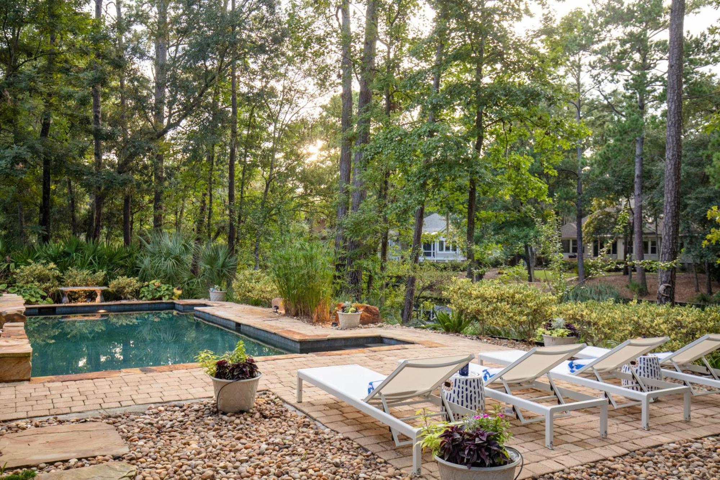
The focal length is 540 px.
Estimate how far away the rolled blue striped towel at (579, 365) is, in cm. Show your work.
Endpoints: (568, 370), (590, 360)
True size ≈ 22.8 cm
Size in the image = √((590 - 568)² + (370 - 360)²) = 24 px
Depth = focal length × true size / size in the image = 540 × 22.8 / 24 = 513.0 cm
